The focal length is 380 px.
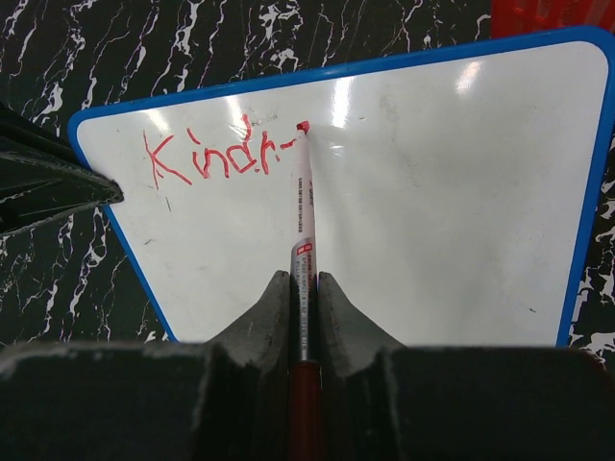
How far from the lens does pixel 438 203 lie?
0.676 feet

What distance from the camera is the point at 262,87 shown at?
0.192 m

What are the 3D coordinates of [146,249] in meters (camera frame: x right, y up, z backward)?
(-0.120, -0.011, -0.273)

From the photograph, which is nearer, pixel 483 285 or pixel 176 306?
pixel 483 285

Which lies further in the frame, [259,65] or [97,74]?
[97,74]

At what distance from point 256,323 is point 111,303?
35.6 centimetres

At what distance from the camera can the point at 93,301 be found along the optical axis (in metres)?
0.395

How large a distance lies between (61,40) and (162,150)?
39.3cm

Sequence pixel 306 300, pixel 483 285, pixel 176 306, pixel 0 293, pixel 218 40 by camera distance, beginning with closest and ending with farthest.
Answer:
pixel 306 300
pixel 483 285
pixel 176 306
pixel 218 40
pixel 0 293

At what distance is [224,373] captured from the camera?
40 millimetres

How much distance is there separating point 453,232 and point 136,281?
31.3 cm

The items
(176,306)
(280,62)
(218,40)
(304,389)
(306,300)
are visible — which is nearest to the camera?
(304,389)

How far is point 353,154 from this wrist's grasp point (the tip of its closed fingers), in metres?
0.083

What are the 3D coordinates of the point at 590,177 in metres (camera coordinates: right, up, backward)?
(0.138, 0.028, -0.184)

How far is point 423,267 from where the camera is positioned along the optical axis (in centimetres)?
22.9

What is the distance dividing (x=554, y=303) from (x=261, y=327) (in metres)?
0.209

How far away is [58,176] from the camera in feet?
0.763

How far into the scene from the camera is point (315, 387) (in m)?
0.099

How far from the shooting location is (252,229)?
240 millimetres

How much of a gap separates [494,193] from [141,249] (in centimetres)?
23.5

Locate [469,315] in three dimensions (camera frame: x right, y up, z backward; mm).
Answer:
(102, -52, -241)

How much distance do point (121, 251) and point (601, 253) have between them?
42.8cm

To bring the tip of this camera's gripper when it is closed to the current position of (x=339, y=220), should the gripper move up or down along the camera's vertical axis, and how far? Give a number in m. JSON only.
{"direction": "up", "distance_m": 0.028}

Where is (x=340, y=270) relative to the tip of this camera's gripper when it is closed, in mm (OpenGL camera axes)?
(21, -4, -93)

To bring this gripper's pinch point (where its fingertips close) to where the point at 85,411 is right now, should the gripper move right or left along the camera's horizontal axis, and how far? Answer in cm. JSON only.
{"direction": "left", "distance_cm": 1.7}

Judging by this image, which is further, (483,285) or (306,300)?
(483,285)

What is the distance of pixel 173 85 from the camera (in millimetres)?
410
